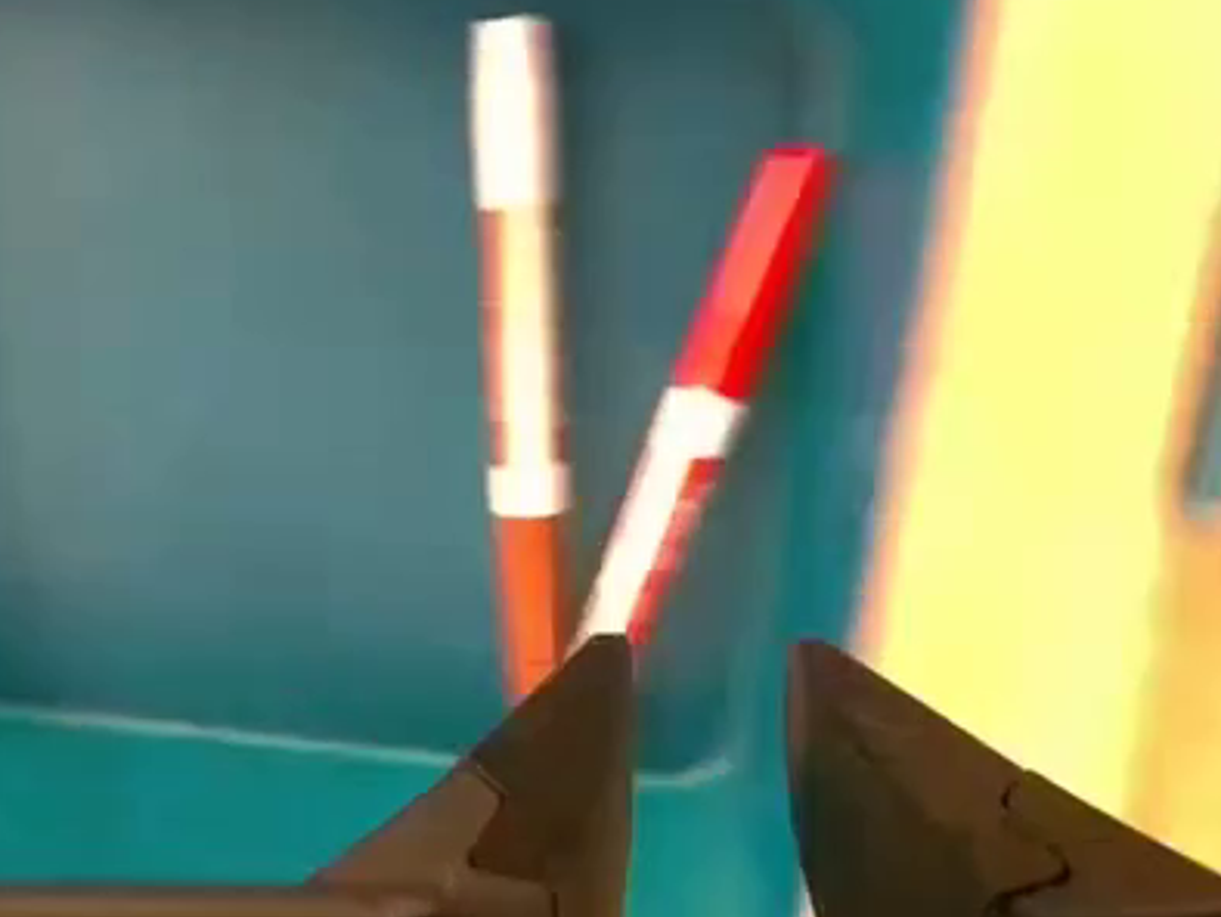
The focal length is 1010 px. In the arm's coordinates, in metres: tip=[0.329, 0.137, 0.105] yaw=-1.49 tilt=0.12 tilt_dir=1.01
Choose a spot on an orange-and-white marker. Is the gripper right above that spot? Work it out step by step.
Orange-and-white marker: at (519, 320)
Spot straight below the gripper: (730, 479)
Error right in the picture ≈ -0.040 m
Error up in the picture ≈ 0.032 m
Picture right, in the arm's axes = (cos(yaw), sin(yaw)) = (cos(-1.49), sin(-1.49)) = (0.081, -0.997)
Picture up, in the arm's axes = (-sin(yaw), cos(yaw)) = (0.997, 0.081)
Move = error right · picture right + error up · picture up = -0.040 · (0.081, -0.997) + 0.032 · (0.997, 0.081) = (0.029, 0.042) m
Goal = tip + move = (0.329, 0.137) + (0.029, 0.042) = (0.358, 0.179) m
Length of the move = √(0.029² + 0.042²) = 0.051 m
Lined up (within 0.02 m)? 0.051 ≥ 0.02, so no
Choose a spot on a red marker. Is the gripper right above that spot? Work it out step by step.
Red marker: at (701, 385)
Spot straight below the gripper: (730, 479)
Error right in the picture ≈ -0.005 m
Error up in the picture ≈ 0.020 m
Picture right, in the arm's axes = (cos(yaw), sin(yaw)) = (cos(-1.49), sin(-1.49)) = (0.081, -0.997)
Picture up, in the arm's axes = (-sin(yaw), cos(yaw)) = (0.997, 0.081)
Move = error right · picture right + error up · picture up = -0.005 · (0.081, -0.997) + 0.020 · (0.997, 0.081) = (0.020, 0.007) m
Goal = tip + move = (0.329, 0.137) + (0.020, 0.007) = (0.349, 0.144) m
Length of the move = √(0.020² + 0.007²) = 0.021 m
Lined up (within 0.02 m)? 0.021 ≥ 0.02, so no
